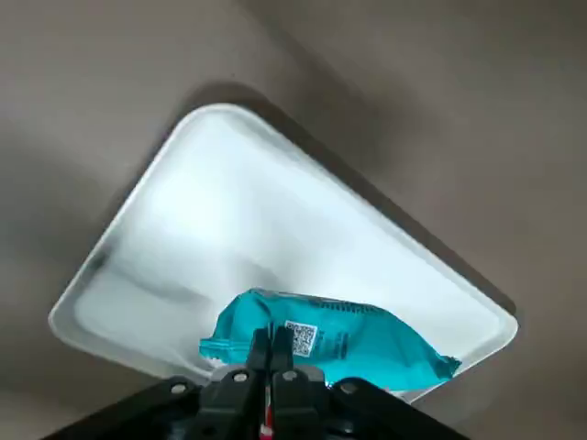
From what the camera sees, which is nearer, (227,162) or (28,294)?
(227,162)

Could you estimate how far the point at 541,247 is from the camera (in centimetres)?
31.6

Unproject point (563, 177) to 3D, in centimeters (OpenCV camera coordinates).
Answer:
(21.1, -3.5, 27.6)

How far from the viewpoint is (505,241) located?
30.9cm

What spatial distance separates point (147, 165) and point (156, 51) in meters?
0.075

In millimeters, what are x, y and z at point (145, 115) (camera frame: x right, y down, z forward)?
(-95, -68, 225)

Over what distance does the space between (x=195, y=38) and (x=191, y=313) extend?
0.229m

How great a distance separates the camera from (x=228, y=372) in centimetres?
10.9

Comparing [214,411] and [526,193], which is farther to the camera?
[526,193]

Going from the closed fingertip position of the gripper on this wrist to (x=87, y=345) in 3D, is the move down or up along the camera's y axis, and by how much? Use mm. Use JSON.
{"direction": "down", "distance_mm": 64}

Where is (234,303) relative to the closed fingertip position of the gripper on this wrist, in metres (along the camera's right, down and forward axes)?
(-0.020, -0.015, 0.014)

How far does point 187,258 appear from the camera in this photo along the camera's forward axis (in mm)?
291

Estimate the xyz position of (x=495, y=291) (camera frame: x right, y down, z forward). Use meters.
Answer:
(0.196, 0.069, 0.344)

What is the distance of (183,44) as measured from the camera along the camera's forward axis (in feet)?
0.673

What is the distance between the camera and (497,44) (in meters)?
0.218

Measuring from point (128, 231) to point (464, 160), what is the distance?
25.9 centimetres

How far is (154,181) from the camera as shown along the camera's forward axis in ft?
0.821

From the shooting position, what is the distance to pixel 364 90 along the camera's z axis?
228mm

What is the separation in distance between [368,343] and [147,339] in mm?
258

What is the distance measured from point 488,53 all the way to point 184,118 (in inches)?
7.69

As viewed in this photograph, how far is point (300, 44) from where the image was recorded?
21.0 cm

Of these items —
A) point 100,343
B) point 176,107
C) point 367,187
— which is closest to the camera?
point 176,107

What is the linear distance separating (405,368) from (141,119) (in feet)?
0.687

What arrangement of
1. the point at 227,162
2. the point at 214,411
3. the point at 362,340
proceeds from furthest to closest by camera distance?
the point at 227,162 → the point at 362,340 → the point at 214,411

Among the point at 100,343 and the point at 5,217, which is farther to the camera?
the point at 100,343

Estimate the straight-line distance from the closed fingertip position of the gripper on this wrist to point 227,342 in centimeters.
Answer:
2.2

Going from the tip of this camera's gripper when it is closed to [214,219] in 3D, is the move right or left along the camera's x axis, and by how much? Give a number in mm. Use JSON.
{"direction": "left", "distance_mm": 53}
